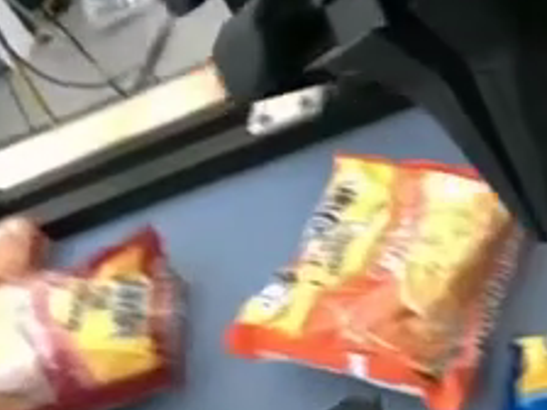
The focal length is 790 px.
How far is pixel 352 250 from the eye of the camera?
1.198 feet

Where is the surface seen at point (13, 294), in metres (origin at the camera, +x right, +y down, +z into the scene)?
(-0.136, 0.050, 0.467)

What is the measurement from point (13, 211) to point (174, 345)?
0.28 metres

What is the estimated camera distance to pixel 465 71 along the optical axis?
21.1 centimetres

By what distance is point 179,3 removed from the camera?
18.9 cm

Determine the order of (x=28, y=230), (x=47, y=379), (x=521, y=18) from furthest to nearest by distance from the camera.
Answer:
(x=28, y=230)
(x=47, y=379)
(x=521, y=18)

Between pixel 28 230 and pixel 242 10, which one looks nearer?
pixel 242 10

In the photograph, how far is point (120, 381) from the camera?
400 mm

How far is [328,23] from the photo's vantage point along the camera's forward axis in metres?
0.25

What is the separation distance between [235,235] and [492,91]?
0.31m

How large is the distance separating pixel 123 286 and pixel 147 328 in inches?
1.99

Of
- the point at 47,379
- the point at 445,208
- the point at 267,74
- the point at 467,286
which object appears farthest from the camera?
the point at 47,379

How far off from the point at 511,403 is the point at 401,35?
0.14 m

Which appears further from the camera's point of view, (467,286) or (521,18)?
(467,286)

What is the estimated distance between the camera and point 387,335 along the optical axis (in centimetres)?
32.5

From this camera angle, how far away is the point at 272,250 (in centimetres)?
46.8

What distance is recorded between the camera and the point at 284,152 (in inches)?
21.16

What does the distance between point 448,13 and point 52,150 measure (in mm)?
555

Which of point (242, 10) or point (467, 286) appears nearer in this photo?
point (242, 10)

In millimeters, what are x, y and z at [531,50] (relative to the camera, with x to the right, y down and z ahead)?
(65, -40, 195)

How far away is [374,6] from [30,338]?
280mm

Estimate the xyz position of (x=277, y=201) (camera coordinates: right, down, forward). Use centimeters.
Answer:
(0.4, -0.2, 50.3)

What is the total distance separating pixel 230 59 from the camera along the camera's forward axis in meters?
0.27
